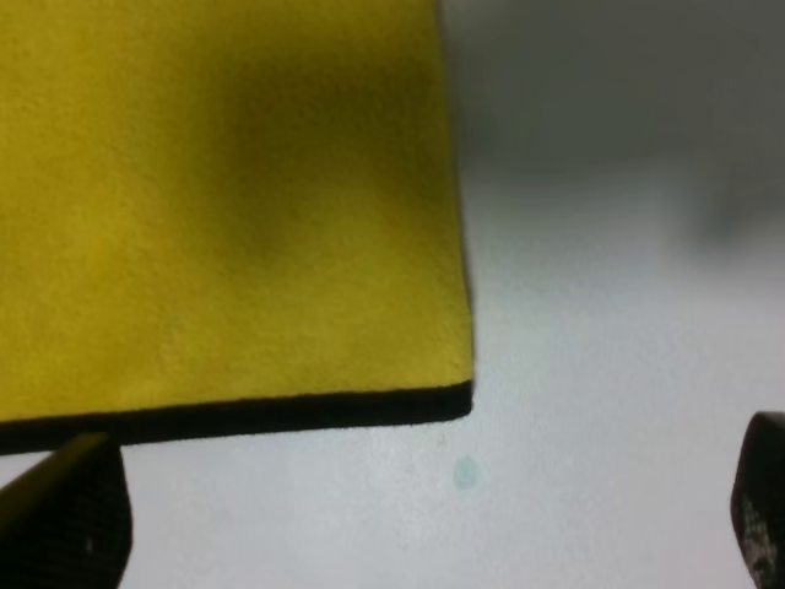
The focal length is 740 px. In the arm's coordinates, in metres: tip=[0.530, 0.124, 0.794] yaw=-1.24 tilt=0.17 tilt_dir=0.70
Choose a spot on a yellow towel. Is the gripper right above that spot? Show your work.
Yellow towel: pixel (229, 217)
Going straight down, the gripper lands at: (426, 360)
Gap right in the picture ~ -0.047 m
Gap up in the picture ~ 0.035 m
Picture right, in the arm's axes = (cos(yaw), sin(yaw)) = (cos(-1.24), sin(-1.24)) = (0.325, -0.946)
Picture up, in the arm's axes = (-sin(yaw), cos(yaw)) = (0.946, 0.325)
Move = gap right * picture right + gap up * picture up = -0.047 * (0.325, -0.946) + 0.035 * (0.946, 0.325) = (0.018, 0.056) m
Target = tip + move = (0.530, 0.124) + (0.018, 0.056) = (0.548, 0.180) m
Distance to move = sqrt(0.018**2 + 0.056**2) = 0.059 m
Lined up (within 0.02 m)? 0.059 >= 0.02, so no
